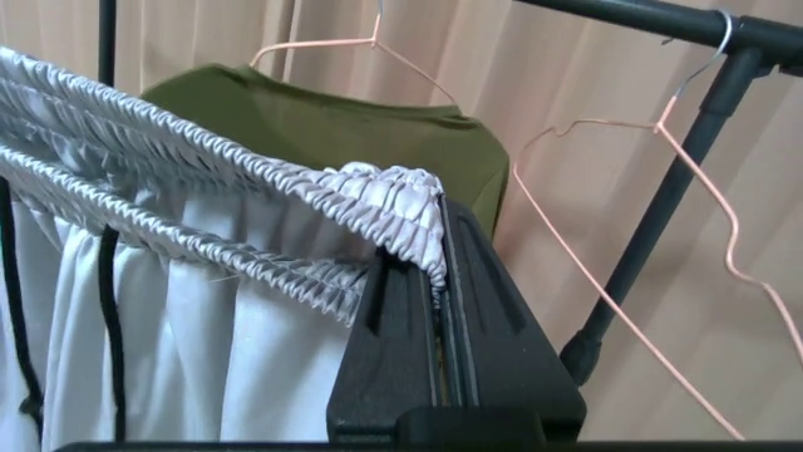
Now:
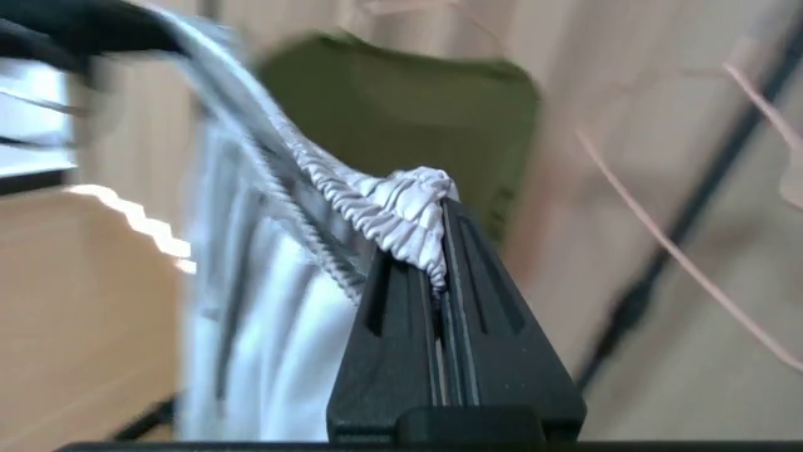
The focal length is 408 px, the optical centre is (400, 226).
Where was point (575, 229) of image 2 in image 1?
[513, 270]
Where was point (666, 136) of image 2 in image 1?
[595, 180]
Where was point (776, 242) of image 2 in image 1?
[697, 280]
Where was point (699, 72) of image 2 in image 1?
[621, 120]
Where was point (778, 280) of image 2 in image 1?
[701, 315]
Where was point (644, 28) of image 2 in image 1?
[568, 77]
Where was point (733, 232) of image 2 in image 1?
[660, 272]
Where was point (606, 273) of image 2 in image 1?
[546, 313]
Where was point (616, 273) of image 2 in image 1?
[555, 313]
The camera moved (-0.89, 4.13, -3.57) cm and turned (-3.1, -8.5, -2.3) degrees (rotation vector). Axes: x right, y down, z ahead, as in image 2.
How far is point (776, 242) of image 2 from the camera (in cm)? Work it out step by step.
In image 1: (697, 280)
Lens distortion: small
Corrected for the turn = (697, 280) rotated by (3.1, 8.5, 2.3) degrees = (797, 278)
Disparity in y = 278 - 242 = 36 px
Pixels from centre = 278 - 226 = 52 px
Depth = (focal length * move down - pixels from centre * move ahead) / disparity = (408 * 4.13 - 52 * (-3.57)) / 36 = (1685.04 - (-185.64)) / 36 = 1870.68 / 36 = 52.0 cm
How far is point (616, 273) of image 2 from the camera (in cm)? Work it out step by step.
In image 1: (555, 313)
Lens distortion: small
Corrected for the turn = (555, 313) rotated by (3.1, 8.5, 2.3) degrees = (623, 303)
Disparity in y = 303 - 273 = 30 px
Pixels from centre = 303 - 226 = 77 px
Depth = (focal length * move down - pixels from centre * move ahead) / disparity = (408 * 4.13 - 77 * (-3.57)) / 30 = (1685.04 - (-274.89)) / 30 = 1959.93 / 30 = 65.3 cm
